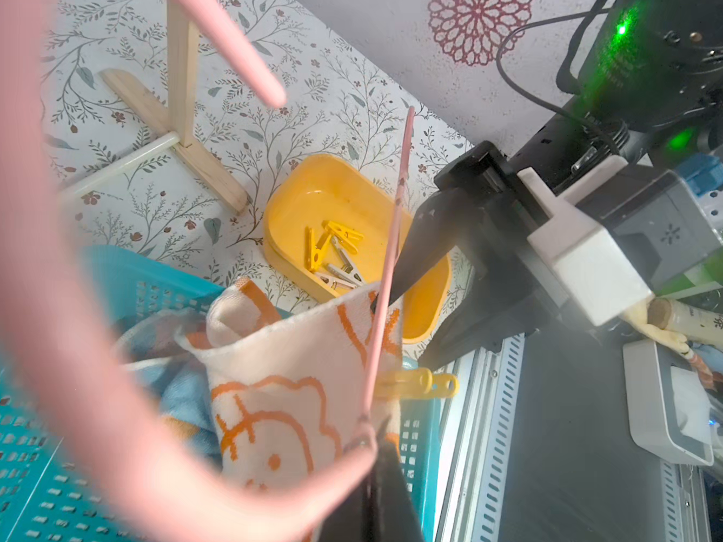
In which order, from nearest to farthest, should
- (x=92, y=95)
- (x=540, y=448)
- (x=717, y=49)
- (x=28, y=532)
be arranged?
1. (x=717, y=49)
2. (x=28, y=532)
3. (x=92, y=95)
4. (x=540, y=448)

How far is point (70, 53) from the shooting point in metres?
0.434

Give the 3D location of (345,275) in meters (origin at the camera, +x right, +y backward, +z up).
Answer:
(-0.021, -0.477, -0.005)

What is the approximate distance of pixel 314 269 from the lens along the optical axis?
46.3cm

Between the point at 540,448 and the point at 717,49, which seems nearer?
the point at 717,49

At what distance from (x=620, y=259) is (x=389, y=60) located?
702mm

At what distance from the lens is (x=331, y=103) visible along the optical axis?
59.0 centimetres

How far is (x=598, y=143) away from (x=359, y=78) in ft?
1.756

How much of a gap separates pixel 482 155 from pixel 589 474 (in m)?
0.559

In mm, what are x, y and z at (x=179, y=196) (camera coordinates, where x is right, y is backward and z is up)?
(-210, -428, 81)

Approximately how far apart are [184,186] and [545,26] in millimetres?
595

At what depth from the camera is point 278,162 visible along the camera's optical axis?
50.3 centimetres

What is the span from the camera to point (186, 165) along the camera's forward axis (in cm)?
44.2

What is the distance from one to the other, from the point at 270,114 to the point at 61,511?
46.1 cm

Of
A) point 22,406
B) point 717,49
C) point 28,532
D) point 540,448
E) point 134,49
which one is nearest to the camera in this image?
point 717,49

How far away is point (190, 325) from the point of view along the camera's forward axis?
1.062 ft

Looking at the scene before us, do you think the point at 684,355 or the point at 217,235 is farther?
the point at 684,355

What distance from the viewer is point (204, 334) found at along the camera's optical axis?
31.6 cm

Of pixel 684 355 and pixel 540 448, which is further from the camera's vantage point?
pixel 684 355

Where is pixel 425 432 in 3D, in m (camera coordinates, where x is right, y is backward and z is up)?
(0.062, -0.351, -0.144)

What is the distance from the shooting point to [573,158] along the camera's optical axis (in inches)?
7.81

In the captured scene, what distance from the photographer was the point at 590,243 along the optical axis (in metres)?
0.119

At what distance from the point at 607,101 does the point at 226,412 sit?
1.017 feet
